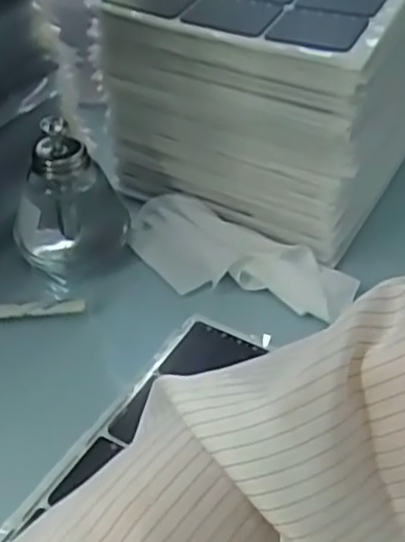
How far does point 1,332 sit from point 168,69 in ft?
0.692

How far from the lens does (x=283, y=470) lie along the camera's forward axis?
224 mm

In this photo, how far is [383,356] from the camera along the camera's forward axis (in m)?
0.232

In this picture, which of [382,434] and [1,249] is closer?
[382,434]

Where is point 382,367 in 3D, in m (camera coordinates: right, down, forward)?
(0.059, 0.031, 0.230)

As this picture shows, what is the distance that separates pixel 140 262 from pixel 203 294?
0.060 m

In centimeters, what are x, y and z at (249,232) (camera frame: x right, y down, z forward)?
(3.5, -2.8, 52.8)

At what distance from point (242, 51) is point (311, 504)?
32.0 centimetres

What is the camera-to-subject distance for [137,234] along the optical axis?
55.0cm

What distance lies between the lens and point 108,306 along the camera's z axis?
19.56 inches

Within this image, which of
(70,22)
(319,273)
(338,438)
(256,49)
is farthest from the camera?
(70,22)

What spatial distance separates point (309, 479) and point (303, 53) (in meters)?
0.295

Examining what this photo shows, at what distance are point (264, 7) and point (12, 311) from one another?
0.273 meters

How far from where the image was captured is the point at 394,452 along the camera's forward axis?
229 mm

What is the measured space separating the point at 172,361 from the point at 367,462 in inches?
9.29

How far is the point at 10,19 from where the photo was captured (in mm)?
553

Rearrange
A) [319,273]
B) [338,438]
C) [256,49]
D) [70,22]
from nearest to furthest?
[338,438], [256,49], [319,273], [70,22]

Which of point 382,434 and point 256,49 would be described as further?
point 256,49

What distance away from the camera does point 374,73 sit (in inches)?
17.16

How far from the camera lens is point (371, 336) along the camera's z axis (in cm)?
23.9

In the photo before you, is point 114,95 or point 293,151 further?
point 114,95

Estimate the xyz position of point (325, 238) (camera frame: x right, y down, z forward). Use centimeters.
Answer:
(8.7, -2.3, 51.0)

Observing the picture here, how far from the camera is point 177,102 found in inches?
20.22
